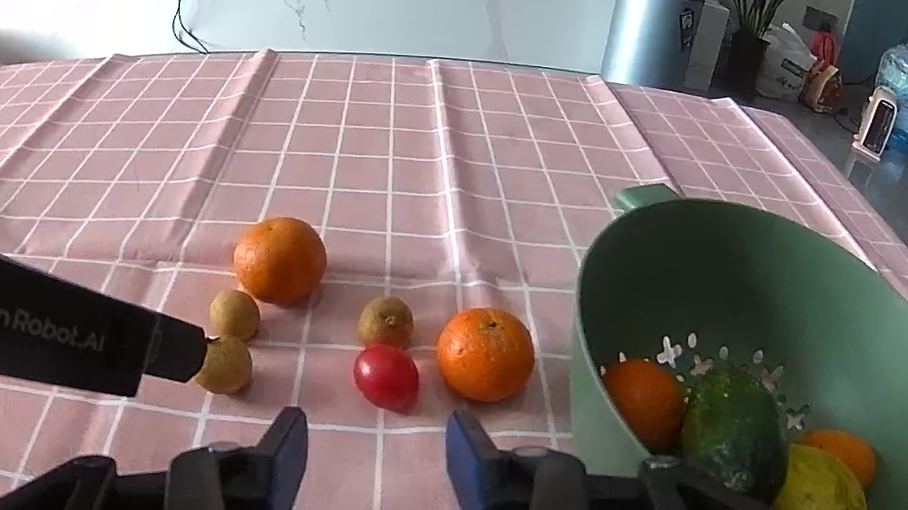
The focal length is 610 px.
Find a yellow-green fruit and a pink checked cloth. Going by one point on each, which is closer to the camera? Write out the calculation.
Yellow-green fruit: at (228, 363), depth ≈ 25.4 cm
Pink checked cloth: at (448, 185), depth ≈ 39.9 cm
Comparison: 25.4 < 39.9
Closer: yellow-green fruit
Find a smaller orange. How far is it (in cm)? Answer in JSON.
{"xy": [865, 458], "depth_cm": 19.6}
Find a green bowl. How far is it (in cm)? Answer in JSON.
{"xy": [744, 279], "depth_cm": 27.4}
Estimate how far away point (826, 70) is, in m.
1.70
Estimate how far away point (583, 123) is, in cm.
50.2
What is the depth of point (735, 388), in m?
0.17
